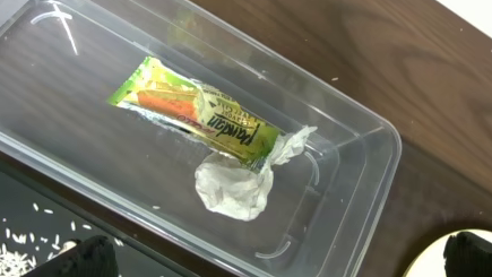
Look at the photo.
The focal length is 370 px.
To get my fingers lined up with the yellow-green snack wrapper, which way and how far do I move sideways?
a. 8 centimeters right
b. 8 centimeters left
=> b
Would a move to the left bring the gripper in line with the white tissue?
a. Yes
b. No
=> a
How far forward of the tool tip is the white tissue, along the tool axis?
a. 70 centimeters
b. 16 centimeters
c. 34 centimeters
d. 8 centimeters
=> b
Is the yellow-green snack wrapper still farther away than 30 centimeters along the line the tool tip is pointing?
a. Yes
b. No
=> b
